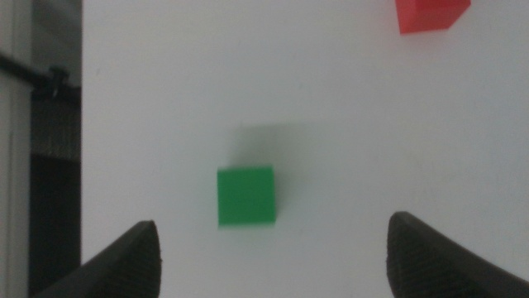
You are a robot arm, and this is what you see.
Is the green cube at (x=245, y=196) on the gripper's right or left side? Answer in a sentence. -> It's left for the green cube at (x=245, y=196).
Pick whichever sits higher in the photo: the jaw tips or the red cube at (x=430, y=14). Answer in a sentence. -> In the photo, the red cube at (x=430, y=14) appears higher than the jaw tips.
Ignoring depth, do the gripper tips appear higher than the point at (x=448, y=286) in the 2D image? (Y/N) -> Y.
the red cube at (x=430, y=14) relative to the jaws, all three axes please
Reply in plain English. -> Roughly 5.9 in to the right, 2.5 in up and 10.6 in forward.
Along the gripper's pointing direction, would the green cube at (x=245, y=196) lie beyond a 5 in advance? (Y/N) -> Y
